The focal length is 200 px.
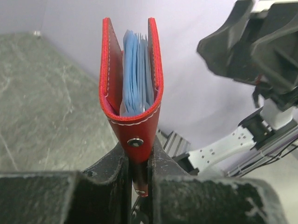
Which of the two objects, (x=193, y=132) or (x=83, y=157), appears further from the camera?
(x=193, y=132)

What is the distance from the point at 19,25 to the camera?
754 millimetres

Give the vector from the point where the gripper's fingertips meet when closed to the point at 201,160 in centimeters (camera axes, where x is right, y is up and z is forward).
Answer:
(13.9, -10.6, 36.3)

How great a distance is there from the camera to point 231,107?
2.342 feet

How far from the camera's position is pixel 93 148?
23.01 inches

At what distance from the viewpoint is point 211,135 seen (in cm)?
79.3

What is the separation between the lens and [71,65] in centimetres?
80.2

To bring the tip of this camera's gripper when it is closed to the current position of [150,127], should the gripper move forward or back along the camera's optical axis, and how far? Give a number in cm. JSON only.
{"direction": "back", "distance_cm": 6.5}

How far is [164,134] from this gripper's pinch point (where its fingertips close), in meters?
0.693

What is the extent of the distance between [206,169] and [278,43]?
0.388 m

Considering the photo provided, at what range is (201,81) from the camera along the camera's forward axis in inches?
28.02

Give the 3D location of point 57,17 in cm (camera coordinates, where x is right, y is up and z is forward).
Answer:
(-36.5, 37.8, 80.7)

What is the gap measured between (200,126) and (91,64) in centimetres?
51.5

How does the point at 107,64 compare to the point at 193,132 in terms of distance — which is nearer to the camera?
the point at 107,64

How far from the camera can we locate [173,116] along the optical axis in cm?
81.6

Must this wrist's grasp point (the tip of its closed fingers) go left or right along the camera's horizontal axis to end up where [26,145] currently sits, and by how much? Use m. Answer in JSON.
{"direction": "left", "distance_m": 0.295}

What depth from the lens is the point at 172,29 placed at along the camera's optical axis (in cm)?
67.3

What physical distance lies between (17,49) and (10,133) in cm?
36.4

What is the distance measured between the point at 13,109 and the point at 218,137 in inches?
27.24

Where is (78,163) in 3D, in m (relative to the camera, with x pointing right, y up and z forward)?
(-0.186, -0.135, 0.531)

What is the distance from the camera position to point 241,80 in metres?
0.249

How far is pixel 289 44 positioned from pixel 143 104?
0.193 metres

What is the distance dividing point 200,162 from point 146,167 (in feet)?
1.506

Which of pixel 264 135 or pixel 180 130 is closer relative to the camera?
pixel 264 135

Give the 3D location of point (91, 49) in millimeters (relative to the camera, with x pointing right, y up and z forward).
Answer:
(-234, 251, 816)

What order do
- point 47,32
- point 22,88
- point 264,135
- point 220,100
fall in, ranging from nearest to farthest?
1. point 264,135
2. point 22,88
3. point 220,100
4. point 47,32

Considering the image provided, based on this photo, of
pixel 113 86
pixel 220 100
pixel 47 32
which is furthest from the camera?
pixel 47 32
